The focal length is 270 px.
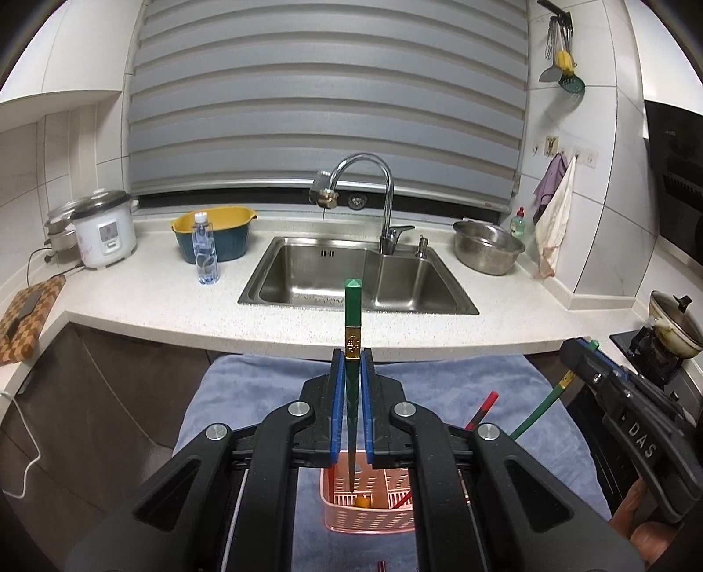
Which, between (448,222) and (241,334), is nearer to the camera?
(241,334)

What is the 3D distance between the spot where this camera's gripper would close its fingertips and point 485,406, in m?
0.17

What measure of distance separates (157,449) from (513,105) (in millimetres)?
2137

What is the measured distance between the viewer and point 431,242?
1.01m

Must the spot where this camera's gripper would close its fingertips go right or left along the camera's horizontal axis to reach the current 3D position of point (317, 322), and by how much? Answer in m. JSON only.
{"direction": "left", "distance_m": 0.069}

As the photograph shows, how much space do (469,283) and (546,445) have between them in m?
0.52

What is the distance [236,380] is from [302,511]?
0.883 ft

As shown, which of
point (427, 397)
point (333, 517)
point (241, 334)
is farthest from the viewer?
point (241, 334)

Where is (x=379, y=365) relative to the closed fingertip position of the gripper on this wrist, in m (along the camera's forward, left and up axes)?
(0.382, -0.055, -0.120)

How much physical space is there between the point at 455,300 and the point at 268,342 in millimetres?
490

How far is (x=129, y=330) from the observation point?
45.4cm

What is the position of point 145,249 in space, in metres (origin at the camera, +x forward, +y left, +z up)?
(0.765, 0.750, 0.133)

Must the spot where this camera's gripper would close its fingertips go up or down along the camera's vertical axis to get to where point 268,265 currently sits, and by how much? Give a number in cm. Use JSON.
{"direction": "up", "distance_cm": 9.3}

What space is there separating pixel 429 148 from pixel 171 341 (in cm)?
100.7

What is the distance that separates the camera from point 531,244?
870 mm

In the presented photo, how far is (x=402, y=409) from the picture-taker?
78 millimetres

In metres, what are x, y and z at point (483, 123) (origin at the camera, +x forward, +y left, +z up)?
(0.832, -0.516, 0.636)

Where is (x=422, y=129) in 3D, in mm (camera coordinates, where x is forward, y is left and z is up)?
(850, -256, 574)

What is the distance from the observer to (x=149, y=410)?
2.107ft

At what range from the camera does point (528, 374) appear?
489 mm

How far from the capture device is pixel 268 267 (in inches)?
28.94

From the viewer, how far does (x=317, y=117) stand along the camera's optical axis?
0.81m

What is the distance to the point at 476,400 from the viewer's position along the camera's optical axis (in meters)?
0.43

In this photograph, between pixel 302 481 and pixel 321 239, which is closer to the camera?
pixel 302 481

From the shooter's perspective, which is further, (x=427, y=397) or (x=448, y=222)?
(x=448, y=222)

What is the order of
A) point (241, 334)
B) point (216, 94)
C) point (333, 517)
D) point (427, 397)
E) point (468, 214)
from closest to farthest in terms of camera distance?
point (333, 517) < point (427, 397) < point (241, 334) < point (216, 94) < point (468, 214)

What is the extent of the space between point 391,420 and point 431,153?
3.353 feet
